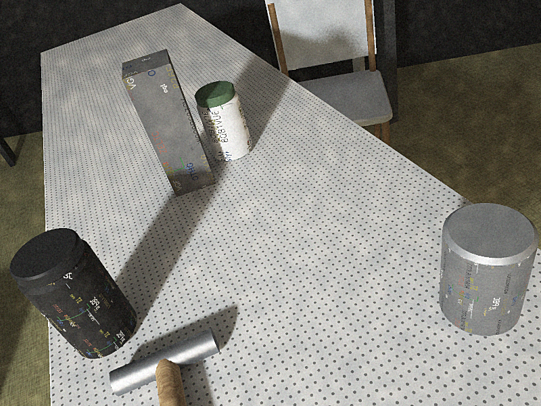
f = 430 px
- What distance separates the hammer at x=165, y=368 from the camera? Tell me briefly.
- That's 43.2 centimetres.
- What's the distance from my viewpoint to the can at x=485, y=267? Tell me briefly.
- Approximately 34.9 centimetres.
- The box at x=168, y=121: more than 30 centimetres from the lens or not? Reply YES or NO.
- YES
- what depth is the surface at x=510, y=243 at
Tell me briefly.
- That's 35.2 centimetres.
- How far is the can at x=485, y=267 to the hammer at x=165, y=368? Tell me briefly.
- That's roughly 31.2 centimetres.
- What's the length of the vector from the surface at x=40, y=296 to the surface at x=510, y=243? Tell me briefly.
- It comes to 42.2 centimetres.
